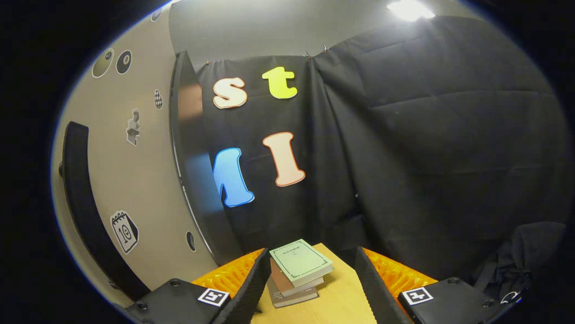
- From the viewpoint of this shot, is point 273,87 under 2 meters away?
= Yes
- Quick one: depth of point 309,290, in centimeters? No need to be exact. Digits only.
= 45
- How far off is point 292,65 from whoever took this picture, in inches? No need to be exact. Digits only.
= 41
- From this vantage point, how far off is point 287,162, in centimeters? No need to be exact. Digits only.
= 94
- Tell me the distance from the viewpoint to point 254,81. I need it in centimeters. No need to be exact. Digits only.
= 96
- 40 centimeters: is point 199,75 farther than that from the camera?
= Yes
